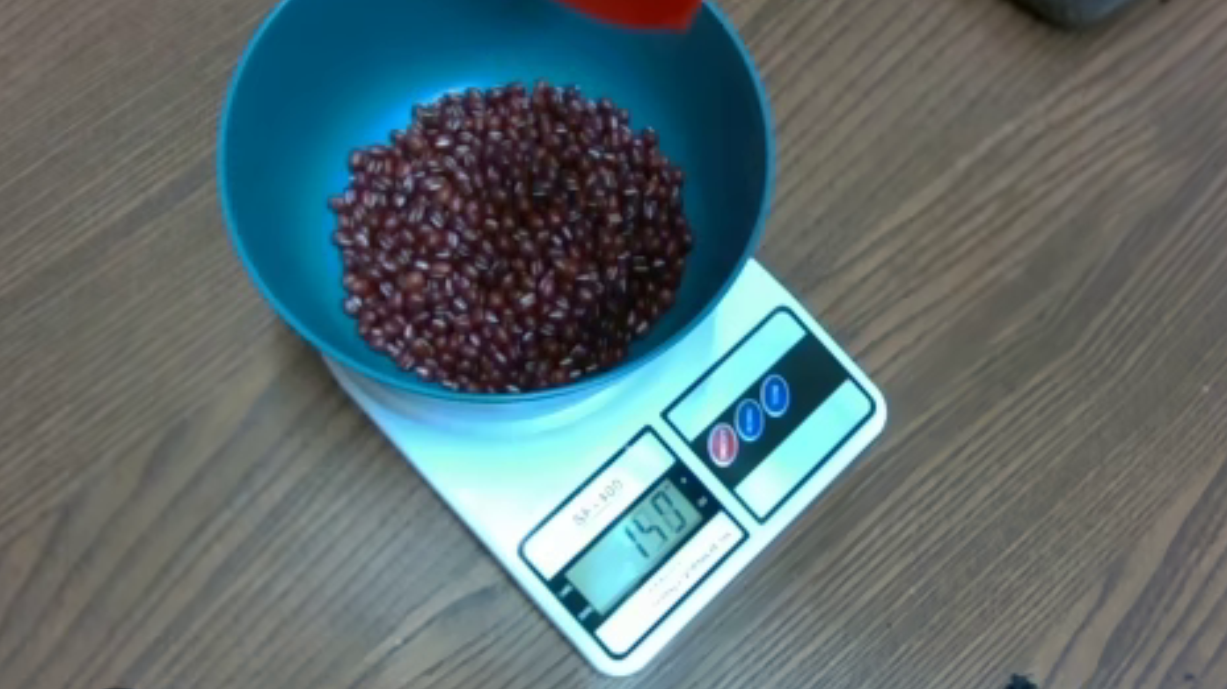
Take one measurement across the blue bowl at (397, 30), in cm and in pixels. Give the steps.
Actual size ≈ 16.4 cm
Opposite edges: (220, 180), (771, 180)
Size in pixels = 771 - 220 = 551 px
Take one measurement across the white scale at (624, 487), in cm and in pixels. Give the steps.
Actual size ≈ 14.9 cm
Opposite edges: (473, 530), (763, 273)
Size in pixels = sqrt((763 - 473)^2 + (530 - 273)^2) = 387 px
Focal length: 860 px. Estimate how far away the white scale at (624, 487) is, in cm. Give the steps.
Depth = focal length * actual size / size in pixels = 860 * 14.9 / 387 = 33.1 cm
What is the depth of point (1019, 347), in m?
0.357
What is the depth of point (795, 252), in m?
0.364
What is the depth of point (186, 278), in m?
0.350
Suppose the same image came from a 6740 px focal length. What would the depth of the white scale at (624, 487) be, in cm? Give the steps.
Depth = focal length * actual size / size in pixels = 6740 * 14.9 / 387 = 259.5 cm
